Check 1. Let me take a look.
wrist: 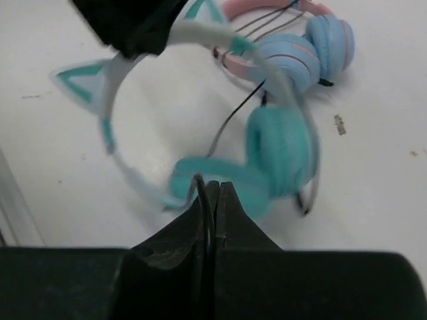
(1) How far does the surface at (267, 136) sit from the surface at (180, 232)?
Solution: 0.20 m
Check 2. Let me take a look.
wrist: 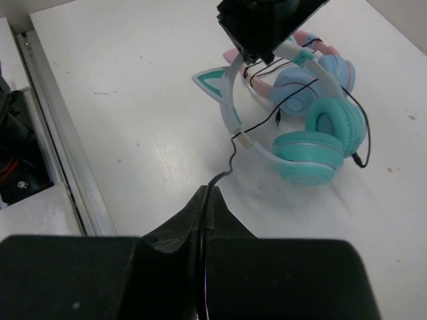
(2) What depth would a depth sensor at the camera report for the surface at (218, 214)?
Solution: 0.10 m
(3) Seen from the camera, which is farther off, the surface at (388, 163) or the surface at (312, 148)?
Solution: the surface at (388, 163)
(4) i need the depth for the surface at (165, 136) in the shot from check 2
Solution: 0.44 m
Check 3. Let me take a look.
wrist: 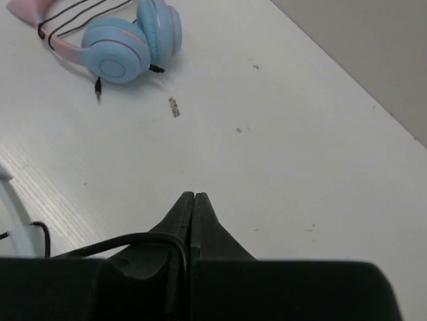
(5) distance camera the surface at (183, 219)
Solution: 0.11 m
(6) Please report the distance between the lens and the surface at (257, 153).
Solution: 0.50 m
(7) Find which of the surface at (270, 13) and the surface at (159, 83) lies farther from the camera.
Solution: the surface at (270, 13)
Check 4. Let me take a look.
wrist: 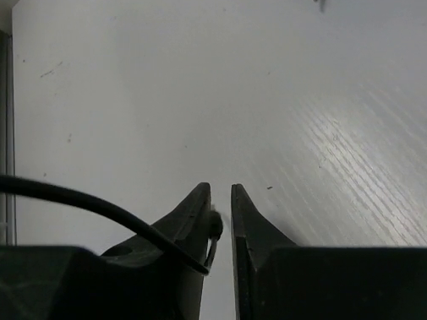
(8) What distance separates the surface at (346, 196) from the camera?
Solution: 0.15 m
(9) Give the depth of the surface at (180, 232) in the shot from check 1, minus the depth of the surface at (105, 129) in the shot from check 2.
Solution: -0.35 m
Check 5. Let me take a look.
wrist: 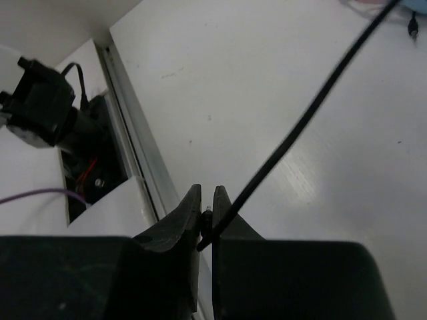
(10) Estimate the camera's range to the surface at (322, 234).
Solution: 0.23 m
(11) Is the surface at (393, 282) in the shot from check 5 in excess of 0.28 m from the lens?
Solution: no
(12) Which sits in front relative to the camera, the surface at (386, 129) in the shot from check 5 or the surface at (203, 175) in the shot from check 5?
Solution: the surface at (386, 129) in the shot from check 5
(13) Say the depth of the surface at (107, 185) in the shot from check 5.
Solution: 0.36 m
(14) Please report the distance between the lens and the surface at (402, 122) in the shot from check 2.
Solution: 0.48 m
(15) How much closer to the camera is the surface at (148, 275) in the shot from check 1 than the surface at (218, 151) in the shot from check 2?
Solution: 0.39 m
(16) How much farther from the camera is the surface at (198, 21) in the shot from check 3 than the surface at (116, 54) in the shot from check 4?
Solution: 0.25 m
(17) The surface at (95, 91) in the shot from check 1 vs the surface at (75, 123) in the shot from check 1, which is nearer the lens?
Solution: the surface at (95, 91) in the shot from check 1
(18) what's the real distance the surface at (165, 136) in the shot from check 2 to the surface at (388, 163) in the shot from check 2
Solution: 0.38 m
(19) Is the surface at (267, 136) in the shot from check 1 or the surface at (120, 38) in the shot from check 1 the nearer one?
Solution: the surface at (120, 38) in the shot from check 1
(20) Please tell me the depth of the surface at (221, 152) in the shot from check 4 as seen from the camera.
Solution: 0.20 m
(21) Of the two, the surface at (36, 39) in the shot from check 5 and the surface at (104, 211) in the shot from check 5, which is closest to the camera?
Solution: the surface at (104, 211) in the shot from check 5
